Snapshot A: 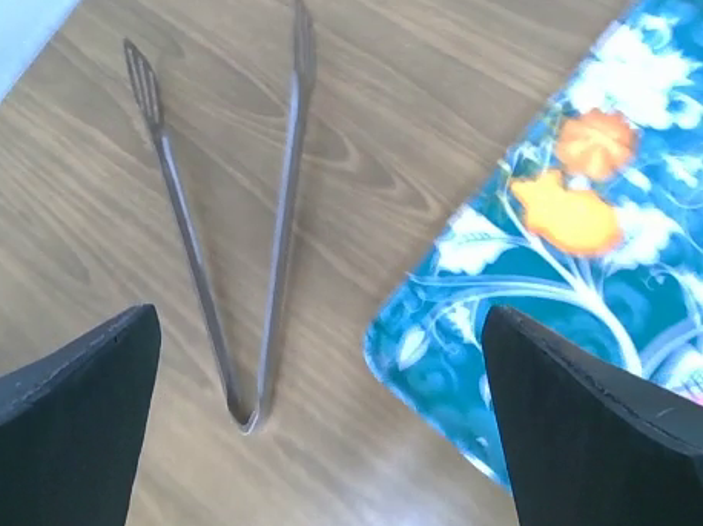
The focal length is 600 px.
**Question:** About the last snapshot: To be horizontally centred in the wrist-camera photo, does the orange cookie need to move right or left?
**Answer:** left

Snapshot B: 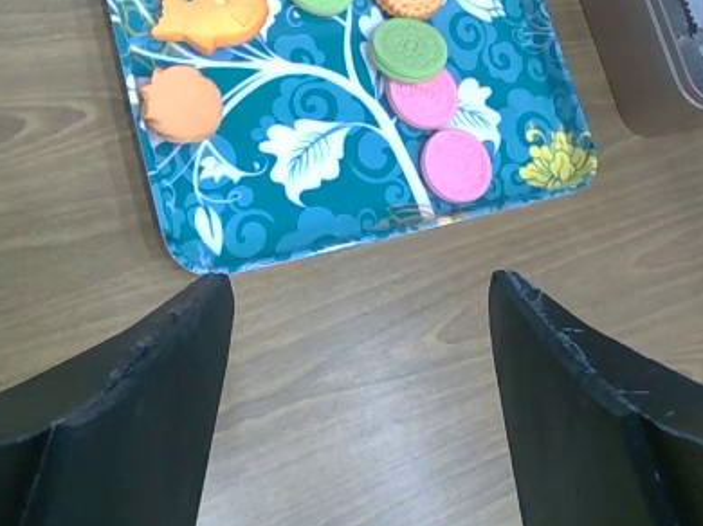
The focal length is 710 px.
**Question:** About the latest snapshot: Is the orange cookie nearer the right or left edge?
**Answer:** left

